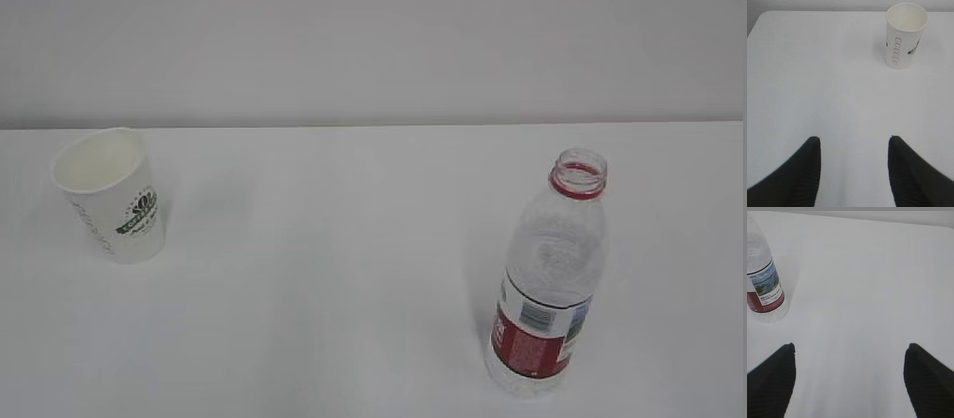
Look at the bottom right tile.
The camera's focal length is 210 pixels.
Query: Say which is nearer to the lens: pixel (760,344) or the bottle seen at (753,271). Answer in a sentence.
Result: Out of pixel (760,344) and the bottle seen at (753,271), closest to the camera is the bottle seen at (753,271).
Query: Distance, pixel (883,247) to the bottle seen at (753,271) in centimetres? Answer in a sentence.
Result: The distance from pixel (883,247) to the bottle seen at (753,271) is 35.1 cm.
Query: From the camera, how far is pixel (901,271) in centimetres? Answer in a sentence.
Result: Seen from the camera, pixel (901,271) lies at a depth of 49.1 cm.
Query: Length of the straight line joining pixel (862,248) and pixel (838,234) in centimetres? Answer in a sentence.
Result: The actual distance between pixel (862,248) and pixel (838,234) is close to 8.4 cm.
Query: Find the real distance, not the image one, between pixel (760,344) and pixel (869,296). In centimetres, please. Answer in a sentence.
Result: Measured in 3D, the distance from pixel (760,344) to pixel (869,296) is 22.5 cm.
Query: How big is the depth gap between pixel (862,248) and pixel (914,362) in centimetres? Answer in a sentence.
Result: Along the viewing axis, pixel (862,248) lies beyond pixel (914,362) by 43.1 cm.
